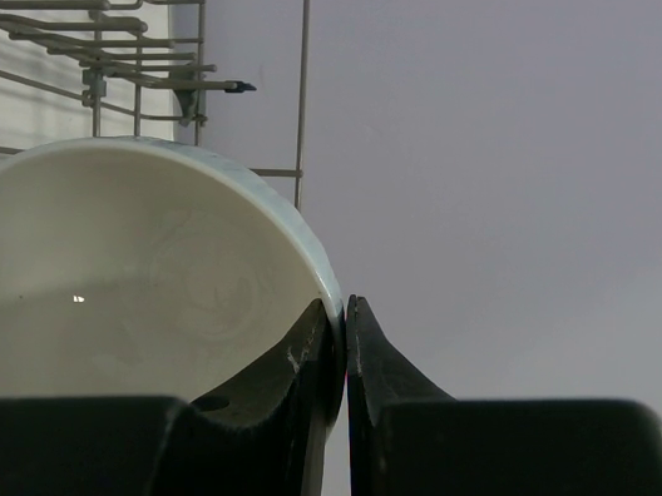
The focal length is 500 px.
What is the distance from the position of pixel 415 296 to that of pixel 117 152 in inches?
16.85

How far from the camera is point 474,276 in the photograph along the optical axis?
1.681 feet

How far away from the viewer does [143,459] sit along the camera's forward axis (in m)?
0.033

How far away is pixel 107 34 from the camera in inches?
13.97

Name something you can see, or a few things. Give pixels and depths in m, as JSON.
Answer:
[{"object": "round white bowl", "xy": [142, 273], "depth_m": 0.179}]

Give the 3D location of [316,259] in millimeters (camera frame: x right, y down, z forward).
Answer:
(-4, 3, 135)

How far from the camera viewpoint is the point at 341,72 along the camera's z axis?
0.517m

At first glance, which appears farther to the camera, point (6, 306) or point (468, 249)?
point (468, 249)

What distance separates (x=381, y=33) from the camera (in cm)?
50.4

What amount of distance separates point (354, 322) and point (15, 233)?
0.349ft

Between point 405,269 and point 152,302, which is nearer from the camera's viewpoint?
point 152,302

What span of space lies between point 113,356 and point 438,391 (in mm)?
138

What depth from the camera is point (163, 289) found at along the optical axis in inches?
7.14

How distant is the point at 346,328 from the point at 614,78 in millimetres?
473

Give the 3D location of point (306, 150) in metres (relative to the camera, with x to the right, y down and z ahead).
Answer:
(-0.026, -0.104, 0.535)

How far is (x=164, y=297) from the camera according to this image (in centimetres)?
18.2

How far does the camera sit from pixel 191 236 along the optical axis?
0.573ft
